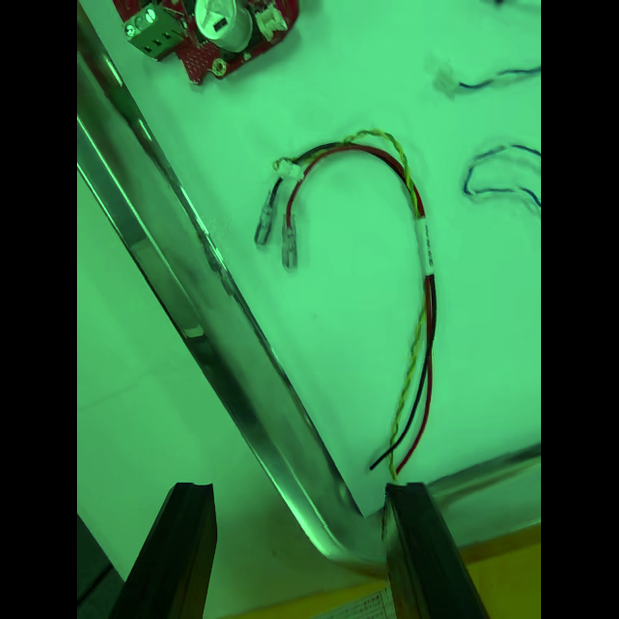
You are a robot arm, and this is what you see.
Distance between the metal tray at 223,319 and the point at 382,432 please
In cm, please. 9.4 centimetres
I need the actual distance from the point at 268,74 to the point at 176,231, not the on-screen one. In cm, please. 7.3 centimetres
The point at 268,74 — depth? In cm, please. 15.2 centimetres
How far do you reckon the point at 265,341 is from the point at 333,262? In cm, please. 4.9 centimetres
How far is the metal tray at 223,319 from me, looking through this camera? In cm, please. 16.2 centimetres
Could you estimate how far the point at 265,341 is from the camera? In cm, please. 18.0 centimetres
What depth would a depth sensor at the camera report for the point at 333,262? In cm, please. 16.7 centimetres
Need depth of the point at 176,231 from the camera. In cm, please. 15.7 centimetres
